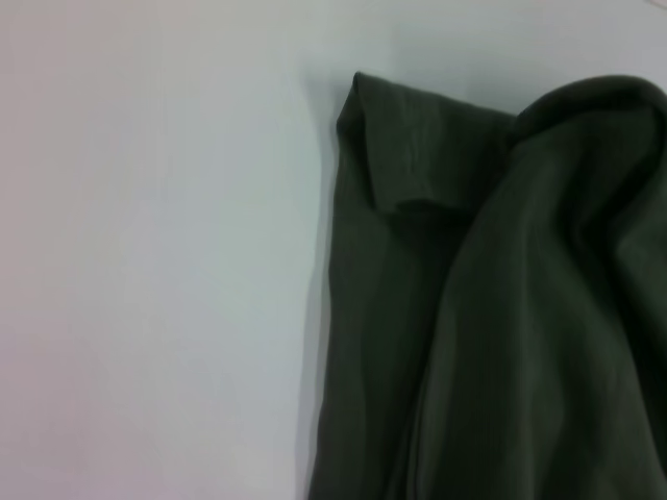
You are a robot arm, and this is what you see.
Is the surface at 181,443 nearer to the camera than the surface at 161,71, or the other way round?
The surface at 181,443

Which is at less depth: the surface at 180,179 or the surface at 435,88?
The surface at 180,179

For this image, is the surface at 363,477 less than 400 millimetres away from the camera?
Yes

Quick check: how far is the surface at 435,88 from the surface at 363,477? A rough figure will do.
Around 158 millimetres

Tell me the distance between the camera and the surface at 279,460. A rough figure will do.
Around 193 millimetres

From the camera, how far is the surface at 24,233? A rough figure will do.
Around 184 millimetres

